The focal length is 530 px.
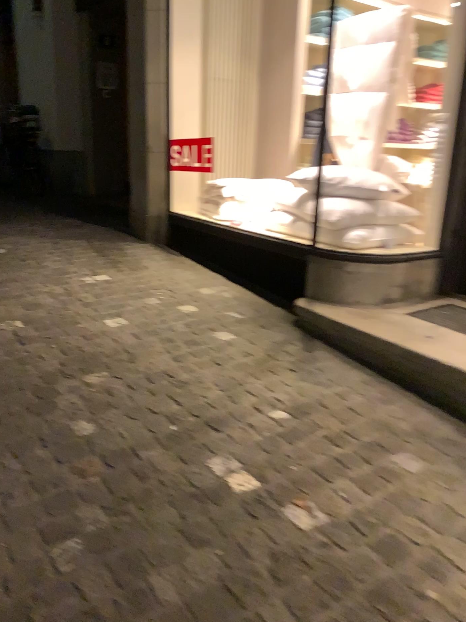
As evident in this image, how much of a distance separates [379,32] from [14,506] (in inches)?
136

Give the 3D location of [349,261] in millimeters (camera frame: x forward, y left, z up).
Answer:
(2951, -654, 280)

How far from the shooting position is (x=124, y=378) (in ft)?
7.64

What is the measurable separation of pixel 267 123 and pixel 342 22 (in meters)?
1.22

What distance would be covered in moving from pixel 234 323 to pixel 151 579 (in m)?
1.76

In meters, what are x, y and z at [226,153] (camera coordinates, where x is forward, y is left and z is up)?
(4.72, 0.05, 1.42)

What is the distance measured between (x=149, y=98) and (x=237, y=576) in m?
3.93

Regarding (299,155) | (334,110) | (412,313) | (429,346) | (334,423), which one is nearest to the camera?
(334,423)

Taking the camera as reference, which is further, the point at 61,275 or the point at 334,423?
the point at 61,275

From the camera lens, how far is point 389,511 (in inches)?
64.9

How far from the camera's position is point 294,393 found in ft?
7.52

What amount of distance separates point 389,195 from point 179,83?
7.11 feet

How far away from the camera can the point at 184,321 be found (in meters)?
2.98

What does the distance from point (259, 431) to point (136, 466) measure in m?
0.49

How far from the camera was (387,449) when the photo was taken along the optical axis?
1944 millimetres

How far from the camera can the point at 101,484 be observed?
168cm

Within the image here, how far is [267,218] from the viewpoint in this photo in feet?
12.1

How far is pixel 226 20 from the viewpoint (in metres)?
4.43

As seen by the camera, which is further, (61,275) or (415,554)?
(61,275)

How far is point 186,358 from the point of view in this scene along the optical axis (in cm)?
255

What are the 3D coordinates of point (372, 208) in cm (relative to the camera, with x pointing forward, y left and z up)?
(305, -81, 60)

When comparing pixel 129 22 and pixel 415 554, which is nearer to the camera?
pixel 415 554

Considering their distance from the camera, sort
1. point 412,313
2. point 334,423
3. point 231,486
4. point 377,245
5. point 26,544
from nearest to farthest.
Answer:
point 26,544 < point 231,486 < point 334,423 < point 412,313 < point 377,245
